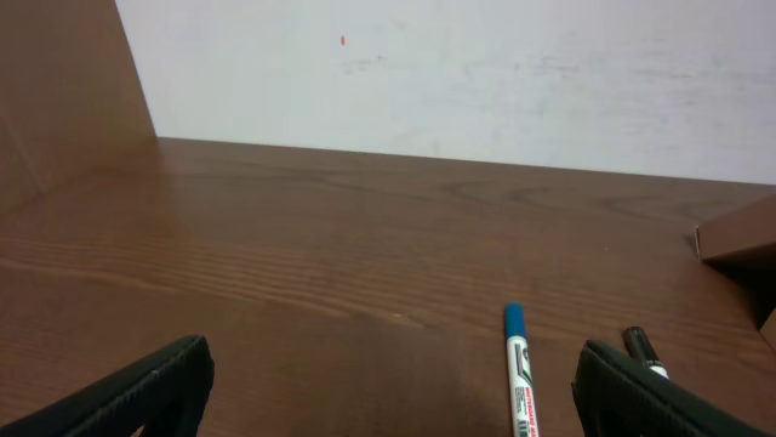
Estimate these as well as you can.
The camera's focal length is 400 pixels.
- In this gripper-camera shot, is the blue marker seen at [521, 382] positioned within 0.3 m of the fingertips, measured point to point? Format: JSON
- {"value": true}
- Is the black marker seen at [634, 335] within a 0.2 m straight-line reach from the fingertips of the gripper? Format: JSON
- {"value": false}
